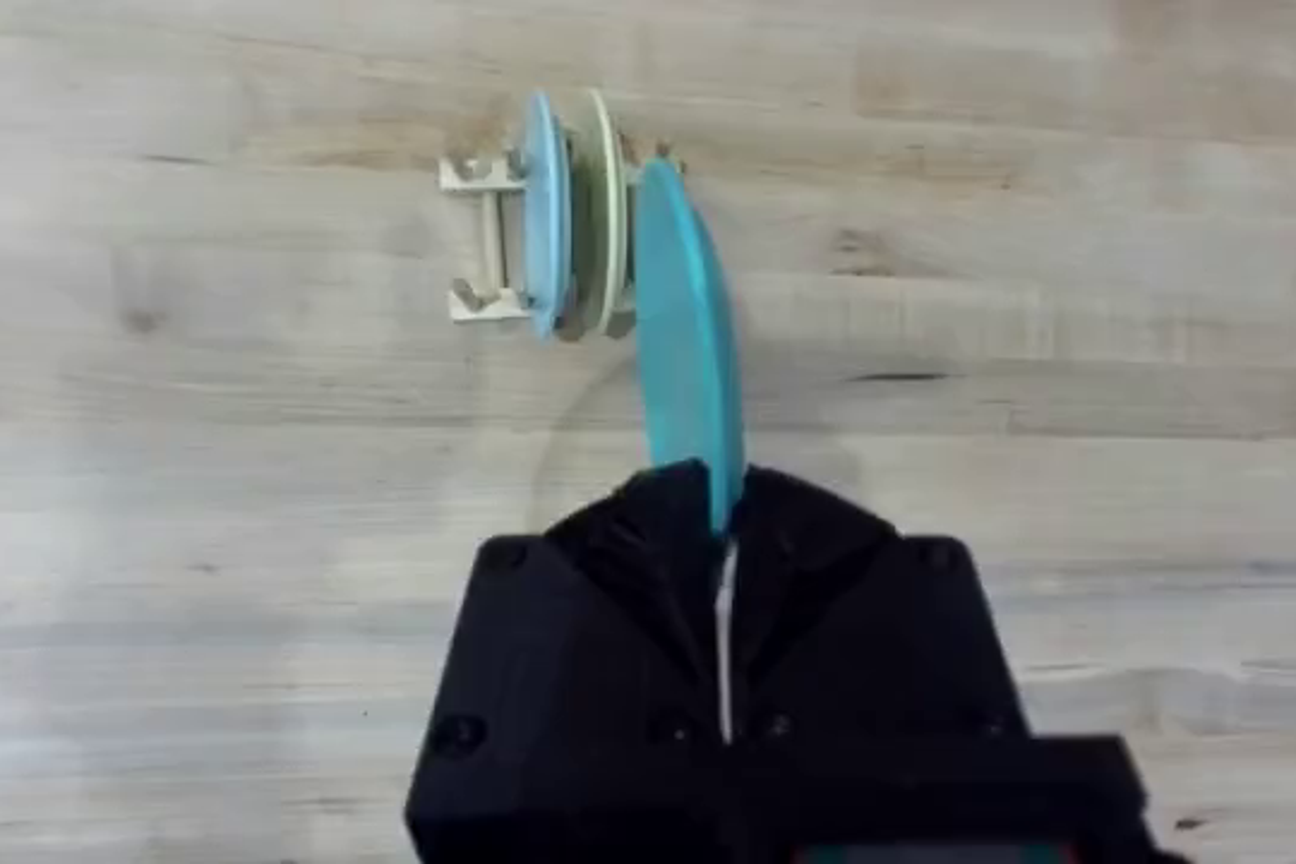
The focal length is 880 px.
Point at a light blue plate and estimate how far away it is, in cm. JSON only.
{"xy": [546, 157], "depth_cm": 38.2}
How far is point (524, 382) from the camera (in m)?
0.48
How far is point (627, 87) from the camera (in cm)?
48.6
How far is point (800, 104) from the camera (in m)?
0.50
